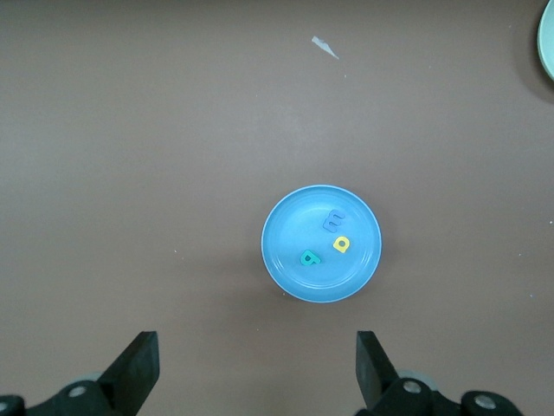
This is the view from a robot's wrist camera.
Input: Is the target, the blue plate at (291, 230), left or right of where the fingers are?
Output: right
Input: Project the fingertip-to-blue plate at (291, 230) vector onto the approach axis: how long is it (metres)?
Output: about 0.412 m
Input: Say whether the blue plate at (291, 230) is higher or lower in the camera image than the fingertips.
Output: higher
